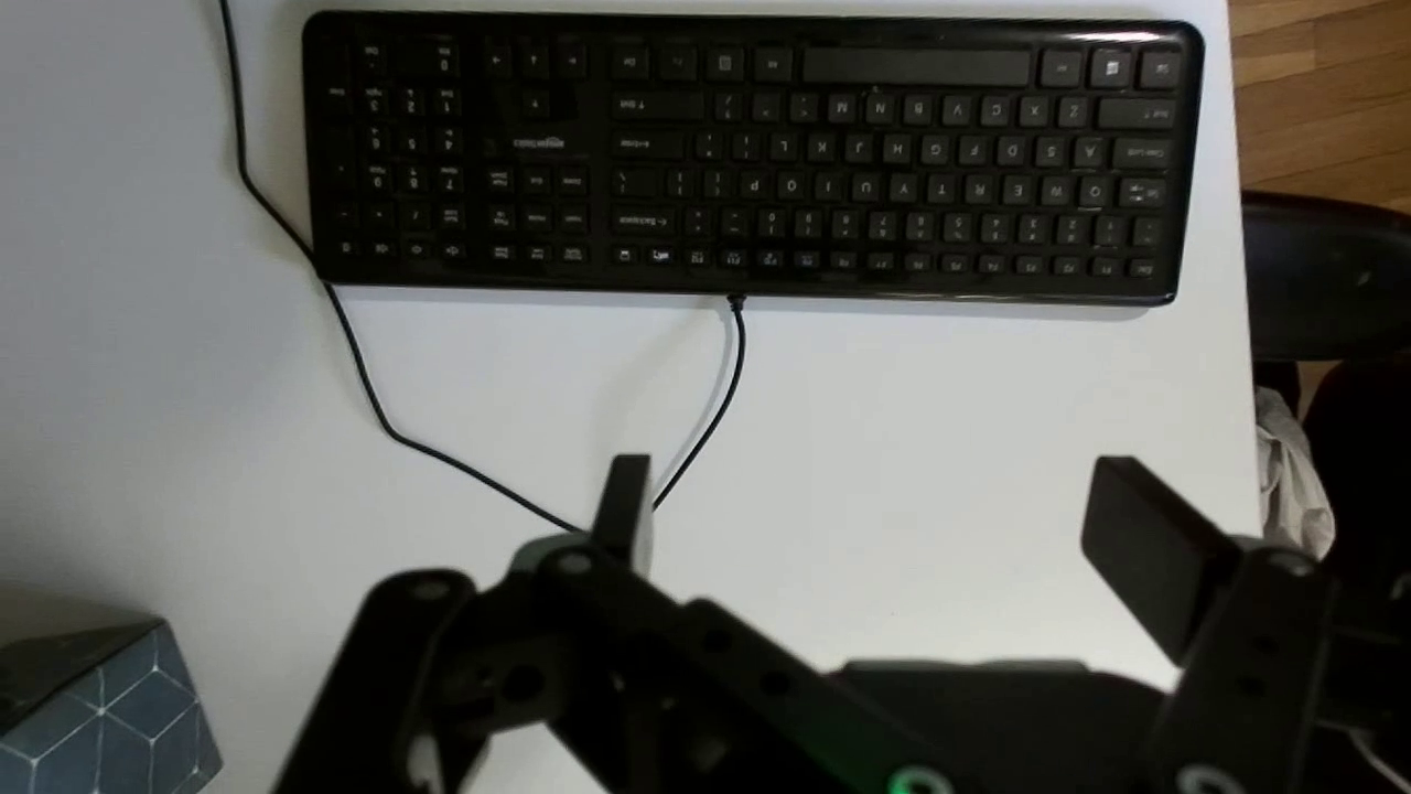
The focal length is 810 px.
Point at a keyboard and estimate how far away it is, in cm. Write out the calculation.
Location: (762, 156)
Opposite edges: (307, 152), (1190, 163)
Apparent size = √((1190 - 307)² + (163 - 152)²) = 883 px
Physical size ≈ 44.9 cm
Distance = focal length · physical size / apparent size = 810 · 44.9 / 883 = 41.2 cm
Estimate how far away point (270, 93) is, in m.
0.435
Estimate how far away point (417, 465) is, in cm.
48.3
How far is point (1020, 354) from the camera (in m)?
0.447
